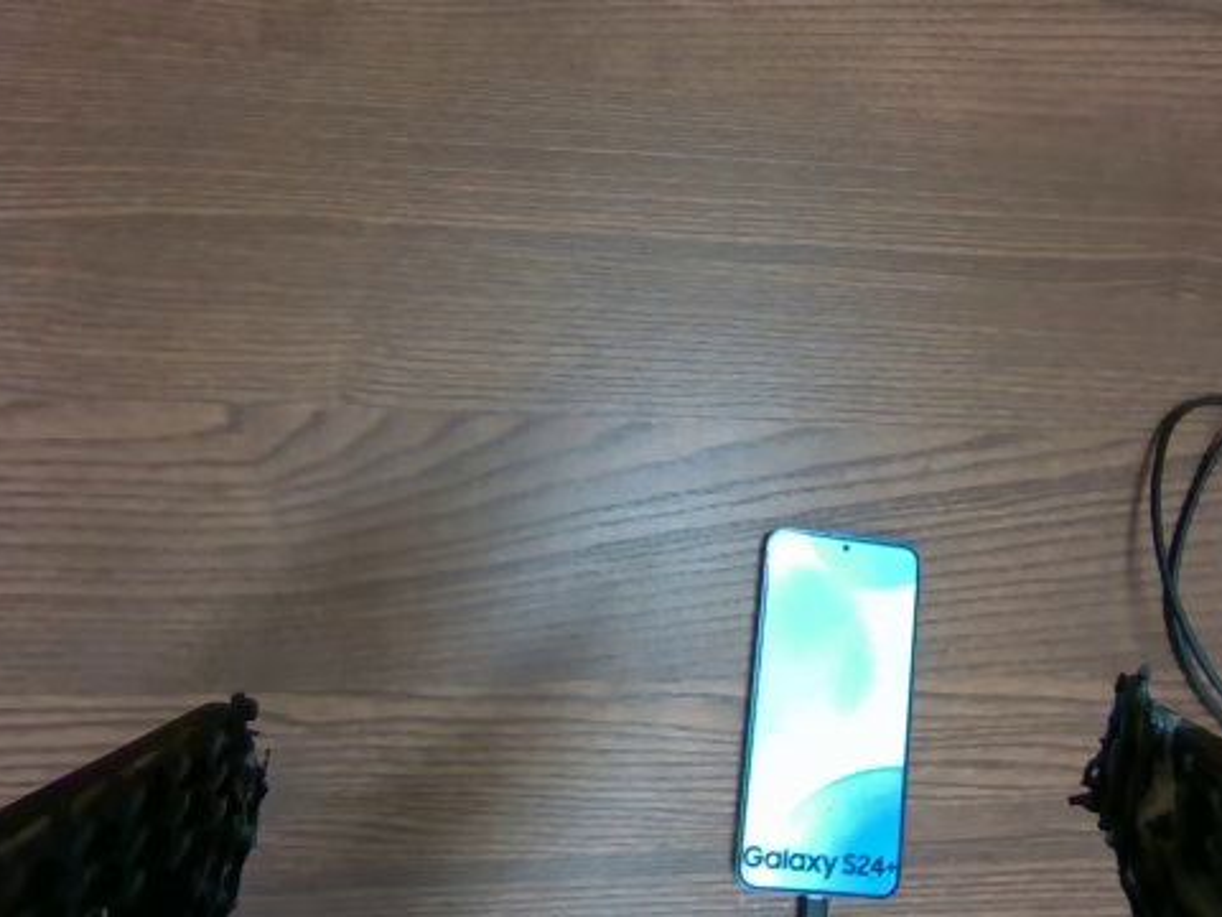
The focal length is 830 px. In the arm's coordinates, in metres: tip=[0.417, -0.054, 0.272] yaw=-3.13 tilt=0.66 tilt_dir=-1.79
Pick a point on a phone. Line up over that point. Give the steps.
Phone: at (836, 645)
Going straight down, the gripper lands at: (540, 647)
Gap right in the picture ≈ 0.134 m
Gap up in the picture ≈ 0.001 m
Picture right, in the arm's axes = (cos(yaw), sin(yaw)) = (cos(-3.13), sin(-3.13)) = (-1.000, -0.012)
Picture up, in the arm's axes = (-sin(yaw), cos(yaw)) = (0.012, -1.000)
Move = gap right · picture right + gap up · picture up = 0.134 · (-1.000, -0.012) + 0.001 · (0.012, -1.000) = (-0.134, -0.003) m
Target = tip + move = (0.417, -0.054) + (-0.134, -0.003) = (0.283, -0.057) m
Length of the move = √((-0.134)² + (-0.003)²) = 0.134 m
Lined up before moving (within 0.02 m)? 0.134 ≥ 0.02, so no
